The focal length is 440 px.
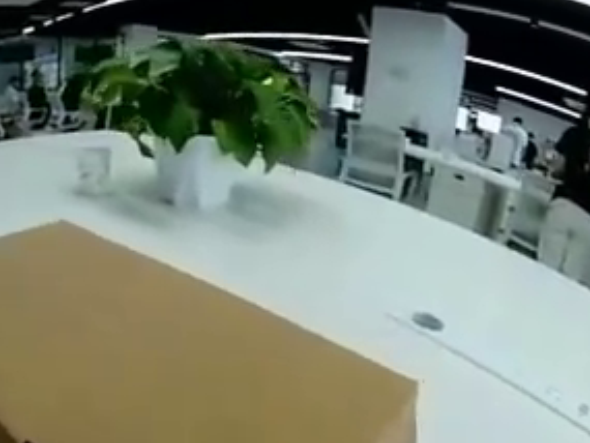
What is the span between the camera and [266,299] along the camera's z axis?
45.6cm

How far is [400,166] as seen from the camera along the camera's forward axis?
3.279 metres

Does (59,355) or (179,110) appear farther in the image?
(179,110)

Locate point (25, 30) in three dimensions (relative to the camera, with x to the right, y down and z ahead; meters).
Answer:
(-3.607, -3.081, 5.155)

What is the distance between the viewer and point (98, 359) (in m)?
0.147

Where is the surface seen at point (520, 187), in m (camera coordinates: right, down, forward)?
(1.596, -0.315, 2.798)

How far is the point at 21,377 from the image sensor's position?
0.412 ft

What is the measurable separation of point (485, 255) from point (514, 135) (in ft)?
17.270

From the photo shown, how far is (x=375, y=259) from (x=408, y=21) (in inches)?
216.85

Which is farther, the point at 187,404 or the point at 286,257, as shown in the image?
the point at 286,257

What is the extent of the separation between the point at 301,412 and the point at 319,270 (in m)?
0.427

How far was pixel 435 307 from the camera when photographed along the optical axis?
530 millimetres

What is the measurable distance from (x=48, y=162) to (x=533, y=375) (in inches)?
44.78

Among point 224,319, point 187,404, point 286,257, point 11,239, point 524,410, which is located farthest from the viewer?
point 286,257

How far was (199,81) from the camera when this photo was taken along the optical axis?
24.98 inches

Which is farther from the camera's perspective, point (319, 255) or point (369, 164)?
point (369, 164)

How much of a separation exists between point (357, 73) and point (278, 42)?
1.240 metres

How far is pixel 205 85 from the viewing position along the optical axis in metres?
0.640

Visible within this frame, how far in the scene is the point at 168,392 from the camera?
0.137 metres

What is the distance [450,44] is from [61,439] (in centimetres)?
611.1

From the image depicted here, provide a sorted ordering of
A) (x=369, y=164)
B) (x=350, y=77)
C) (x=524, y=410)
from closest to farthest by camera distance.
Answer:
(x=524, y=410), (x=369, y=164), (x=350, y=77)

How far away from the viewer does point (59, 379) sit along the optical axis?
0.130 metres

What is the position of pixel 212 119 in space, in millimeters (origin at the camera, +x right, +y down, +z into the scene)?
(-117, -157, 647)
